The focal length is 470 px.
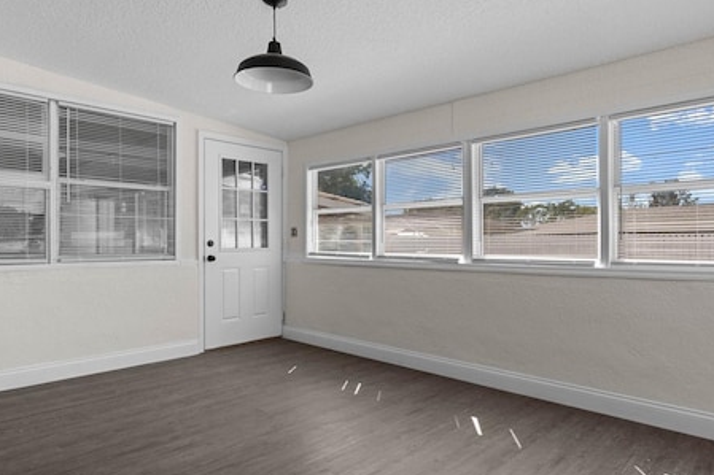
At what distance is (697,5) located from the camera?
266cm

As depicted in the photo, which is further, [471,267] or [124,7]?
[471,267]

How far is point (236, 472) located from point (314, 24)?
2.86 m

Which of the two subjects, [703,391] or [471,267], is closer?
[703,391]

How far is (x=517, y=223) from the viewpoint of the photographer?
3.99m

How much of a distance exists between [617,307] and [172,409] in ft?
11.1

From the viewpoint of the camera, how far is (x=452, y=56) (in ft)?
11.6

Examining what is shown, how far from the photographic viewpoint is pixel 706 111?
3032 mm

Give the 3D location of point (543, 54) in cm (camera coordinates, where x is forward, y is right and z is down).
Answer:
(337, 136, -133)

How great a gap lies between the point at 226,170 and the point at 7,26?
239 centimetres

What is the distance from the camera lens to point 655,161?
324cm

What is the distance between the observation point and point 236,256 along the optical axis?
562 cm

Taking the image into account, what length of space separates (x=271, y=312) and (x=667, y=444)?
435 cm

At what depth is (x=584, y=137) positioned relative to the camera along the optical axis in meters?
3.59

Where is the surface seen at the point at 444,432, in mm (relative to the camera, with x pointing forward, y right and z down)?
(3070, 581, 1290)

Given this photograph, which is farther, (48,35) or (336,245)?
(336,245)

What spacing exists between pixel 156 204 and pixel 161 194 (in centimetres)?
12

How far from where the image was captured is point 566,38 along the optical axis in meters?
3.14

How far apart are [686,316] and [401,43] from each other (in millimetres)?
2710

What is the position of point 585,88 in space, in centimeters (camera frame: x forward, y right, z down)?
(352, 175, -114)

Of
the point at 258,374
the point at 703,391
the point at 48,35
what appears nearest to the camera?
the point at 703,391

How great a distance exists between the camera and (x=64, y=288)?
14.4ft

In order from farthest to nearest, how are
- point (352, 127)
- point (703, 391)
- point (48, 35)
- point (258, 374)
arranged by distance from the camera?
point (352, 127) > point (258, 374) > point (48, 35) > point (703, 391)
